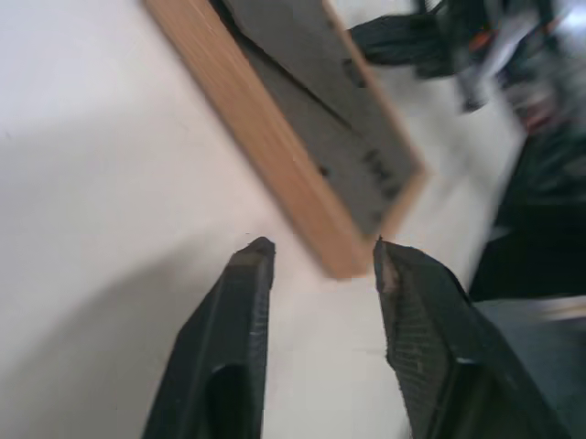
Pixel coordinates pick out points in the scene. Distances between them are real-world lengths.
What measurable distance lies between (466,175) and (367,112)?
171 millimetres

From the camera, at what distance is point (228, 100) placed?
0.153 m

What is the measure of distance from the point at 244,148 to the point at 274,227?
1.57 inches

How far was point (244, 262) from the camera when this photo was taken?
0.085 m

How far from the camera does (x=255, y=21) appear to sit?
160 millimetres

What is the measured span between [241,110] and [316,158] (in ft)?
0.126

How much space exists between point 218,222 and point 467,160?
0.285 m

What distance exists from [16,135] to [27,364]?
0.069 m

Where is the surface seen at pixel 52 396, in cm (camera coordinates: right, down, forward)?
(-6.5, 4.8, 9.7)

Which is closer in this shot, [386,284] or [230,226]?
[386,284]

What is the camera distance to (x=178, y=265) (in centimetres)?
13.1

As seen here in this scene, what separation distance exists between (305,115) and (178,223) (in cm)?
7.6

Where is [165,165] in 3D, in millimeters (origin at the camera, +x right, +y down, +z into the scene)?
(-50, -22, 142)

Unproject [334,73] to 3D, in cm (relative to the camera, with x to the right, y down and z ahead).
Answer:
(2.3, -8.1, 19.8)

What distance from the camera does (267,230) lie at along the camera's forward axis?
0.164m

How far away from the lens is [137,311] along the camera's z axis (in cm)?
11.7

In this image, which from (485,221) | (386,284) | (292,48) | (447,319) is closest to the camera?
(447,319)

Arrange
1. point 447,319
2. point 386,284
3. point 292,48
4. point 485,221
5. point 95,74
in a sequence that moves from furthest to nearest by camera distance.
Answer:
point 485,221 > point 292,48 > point 95,74 > point 386,284 > point 447,319

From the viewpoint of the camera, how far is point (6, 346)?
94mm

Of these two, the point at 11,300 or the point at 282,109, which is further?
the point at 282,109

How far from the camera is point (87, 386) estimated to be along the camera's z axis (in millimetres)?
102

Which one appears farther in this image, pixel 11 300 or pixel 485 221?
pixel 485 221

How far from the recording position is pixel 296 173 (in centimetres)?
15.5
